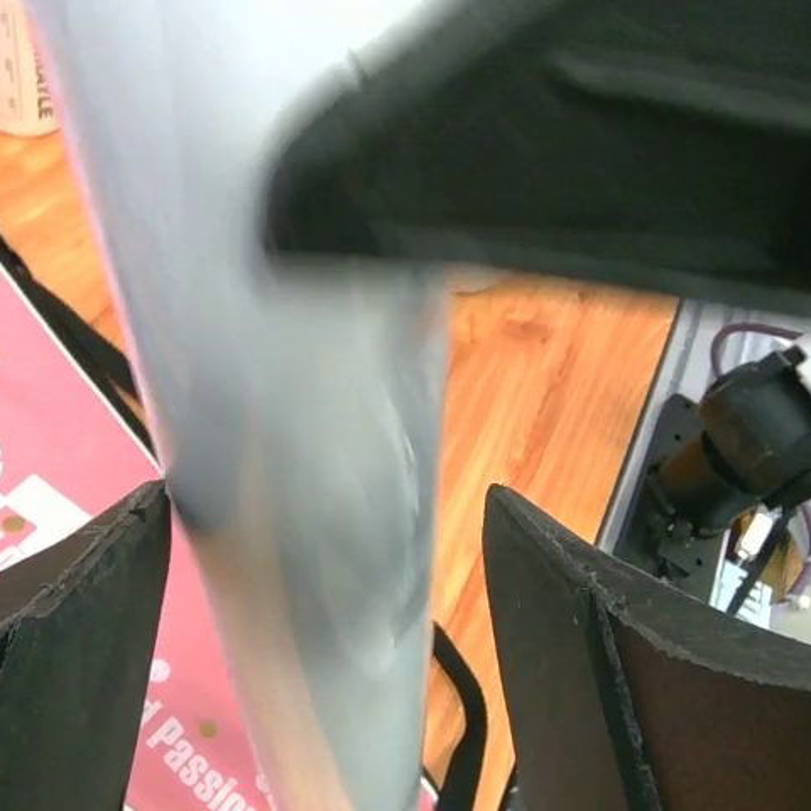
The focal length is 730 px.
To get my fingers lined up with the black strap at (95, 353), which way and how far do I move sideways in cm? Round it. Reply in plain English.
To line the gripper up with the black strap at (95, 353), it needs to move 16cm left.
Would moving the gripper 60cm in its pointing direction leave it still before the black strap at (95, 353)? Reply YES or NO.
NO.
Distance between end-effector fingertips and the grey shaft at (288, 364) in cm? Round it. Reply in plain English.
Distance from the claw tips to the grey shaft at (288, 364) is estimated at 5cm.
